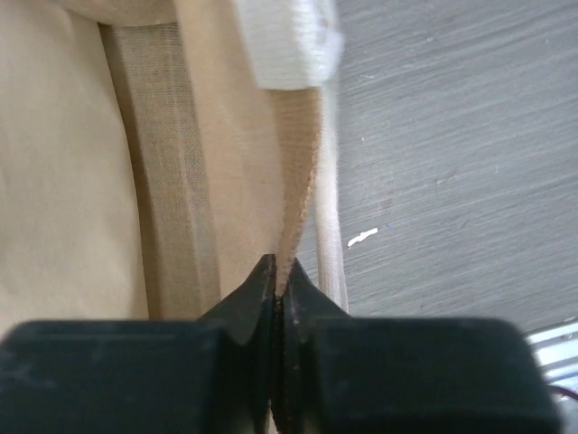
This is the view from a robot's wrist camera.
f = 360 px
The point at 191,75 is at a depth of 29.9 cm.
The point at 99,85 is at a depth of 28.7 cm.
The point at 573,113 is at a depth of 32.1 cm.
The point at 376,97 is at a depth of 31.4 cm.
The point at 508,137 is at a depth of 32.5 cm.
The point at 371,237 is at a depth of 34.3 cm.
